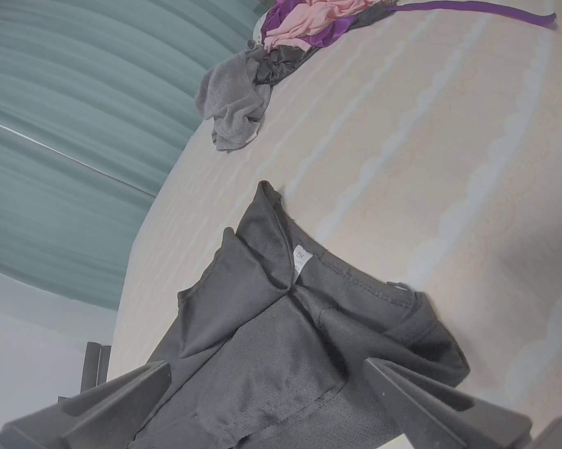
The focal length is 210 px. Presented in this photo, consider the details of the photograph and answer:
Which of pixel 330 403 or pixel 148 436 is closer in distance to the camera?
pixel 330 403

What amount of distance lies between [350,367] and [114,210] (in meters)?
1.966

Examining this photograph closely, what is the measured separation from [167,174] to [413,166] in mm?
1709

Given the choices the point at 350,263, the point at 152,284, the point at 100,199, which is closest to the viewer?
the point at 350,263

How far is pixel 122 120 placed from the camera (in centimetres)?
116.8

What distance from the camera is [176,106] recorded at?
1.282 meters

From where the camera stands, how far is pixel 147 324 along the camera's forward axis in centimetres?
39.3

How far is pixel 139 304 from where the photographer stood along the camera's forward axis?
1.688 ft

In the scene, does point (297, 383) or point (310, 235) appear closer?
point (297, 383)

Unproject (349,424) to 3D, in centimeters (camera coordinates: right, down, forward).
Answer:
(4.0, 10.3, 8.0)

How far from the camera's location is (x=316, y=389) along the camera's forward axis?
0.321 feet

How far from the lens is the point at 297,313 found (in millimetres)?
135

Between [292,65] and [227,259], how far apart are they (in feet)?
1.362

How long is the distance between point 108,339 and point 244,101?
2620 mm

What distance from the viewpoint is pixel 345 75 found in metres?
0.251

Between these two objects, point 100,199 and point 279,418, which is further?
point 100,199

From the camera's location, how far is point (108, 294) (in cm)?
182.0

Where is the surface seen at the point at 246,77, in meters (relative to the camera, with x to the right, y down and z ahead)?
(-0.067, -0.313, 0.407)

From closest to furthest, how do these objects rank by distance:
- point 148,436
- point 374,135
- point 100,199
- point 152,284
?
point 374,135 < point 148,436 < point 152,284 < point 100,199

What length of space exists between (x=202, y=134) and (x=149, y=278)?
0.646 metres

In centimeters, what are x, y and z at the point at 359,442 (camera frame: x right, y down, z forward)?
(4.4, 10.8, 7.0)

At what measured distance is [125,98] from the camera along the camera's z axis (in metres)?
1.106

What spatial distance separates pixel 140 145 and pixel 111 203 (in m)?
0.545
